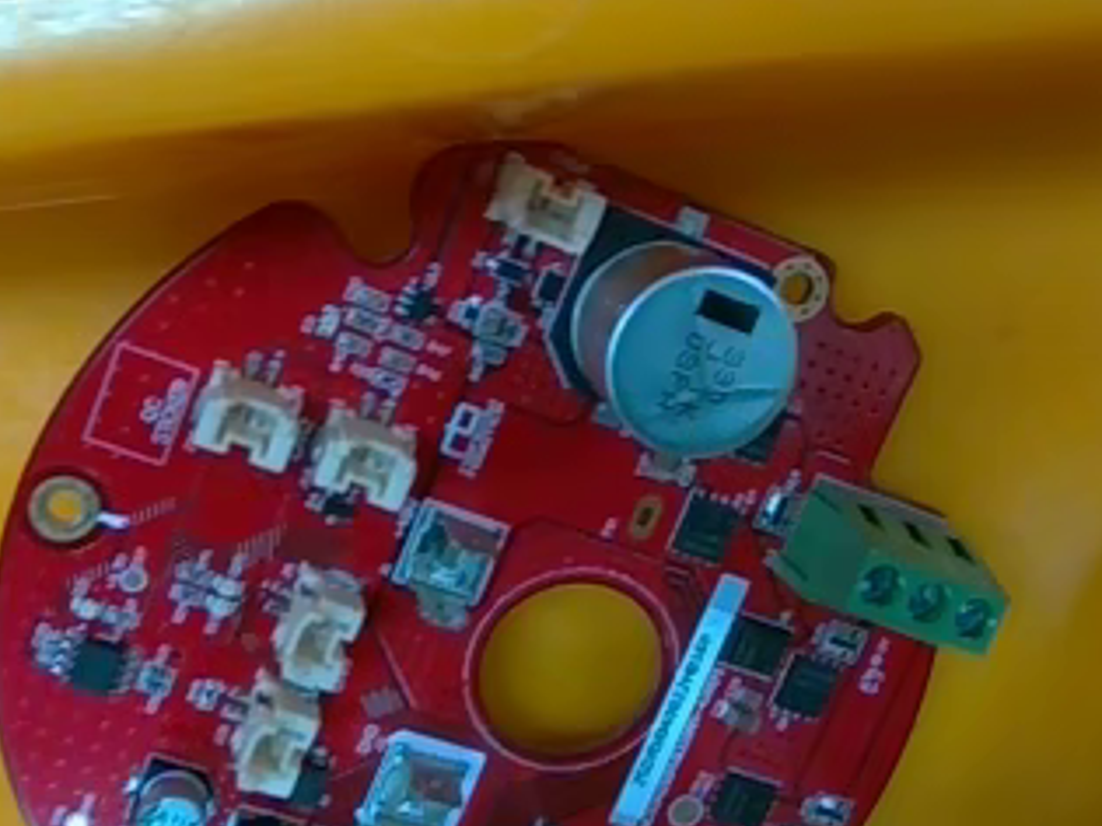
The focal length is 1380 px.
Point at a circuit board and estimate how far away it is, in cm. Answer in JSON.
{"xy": [257, 593], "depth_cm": 12.6}
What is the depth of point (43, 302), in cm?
13.3
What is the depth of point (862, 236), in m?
0.13
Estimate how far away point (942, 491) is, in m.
0.14
